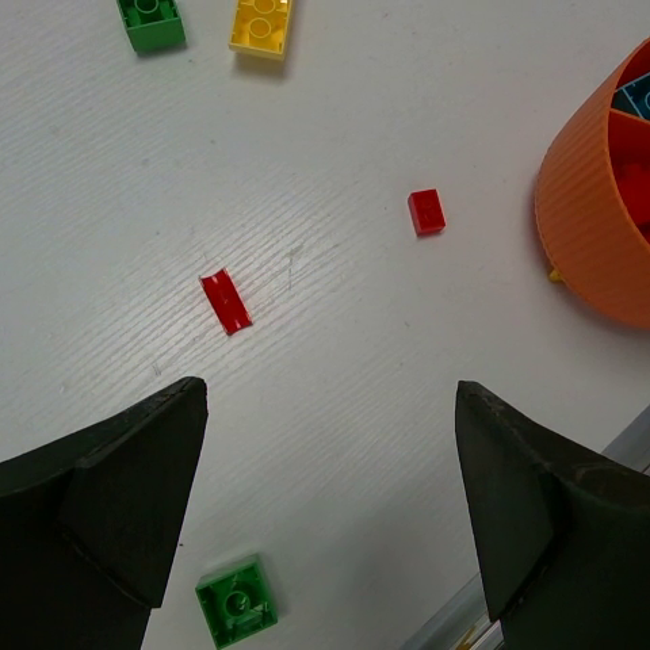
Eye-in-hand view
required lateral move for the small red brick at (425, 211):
Right.
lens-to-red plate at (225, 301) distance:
29.3 centimeters.
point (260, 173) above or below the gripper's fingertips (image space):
Above.
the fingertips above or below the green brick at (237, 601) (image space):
Above.
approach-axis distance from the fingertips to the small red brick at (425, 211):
17.3 centimeters.
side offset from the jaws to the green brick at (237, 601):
Left by 4.9 centimeters.
